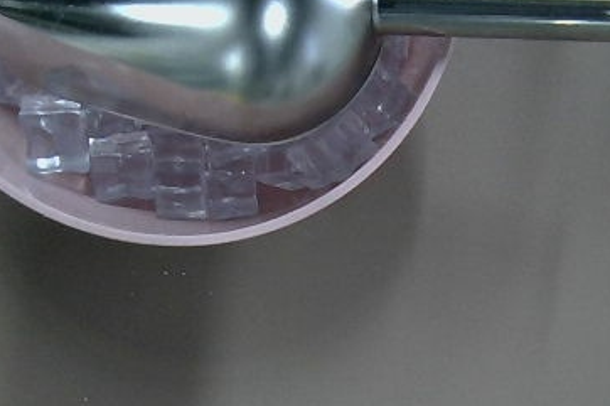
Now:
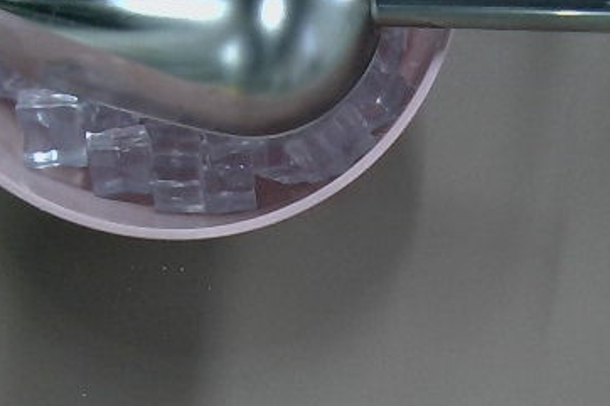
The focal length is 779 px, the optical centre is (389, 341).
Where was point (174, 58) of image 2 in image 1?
[177, 65]
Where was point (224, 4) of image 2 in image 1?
[227, 12]
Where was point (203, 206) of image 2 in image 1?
[204, 212]
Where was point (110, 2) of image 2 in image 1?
[113, 10]
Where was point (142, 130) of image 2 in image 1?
[144, 136]
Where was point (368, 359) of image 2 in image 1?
[368, 364]
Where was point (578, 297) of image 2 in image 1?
[578, 303]
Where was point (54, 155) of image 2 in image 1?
[57, 161]
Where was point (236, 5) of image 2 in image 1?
[239, 13]
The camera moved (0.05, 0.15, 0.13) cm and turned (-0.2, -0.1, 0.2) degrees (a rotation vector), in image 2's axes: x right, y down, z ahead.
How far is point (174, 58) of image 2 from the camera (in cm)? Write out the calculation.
Same point in image 1: (177, 65)
Lens distortion: small
With the camera's turn undone = (177, 65) rotated by (0.2, 0.1, -0.2) degrees = (177, 63)
Disparity in y = 63 - 58 = 5 px, too small to triangulate
Estimated depth ~ 26.3 cm
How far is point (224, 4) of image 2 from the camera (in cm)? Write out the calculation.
Same point in image 1: (227, 12)
Lens distortion: small
With the camera's turn undone = (227, 12) rotated by (0.2, 0.1, -0.2) degrees = (227, 9)
Disparity in y = 9 - 4 = 5 px, too small to triangulate
Estimated depth ~ 25.2 cm
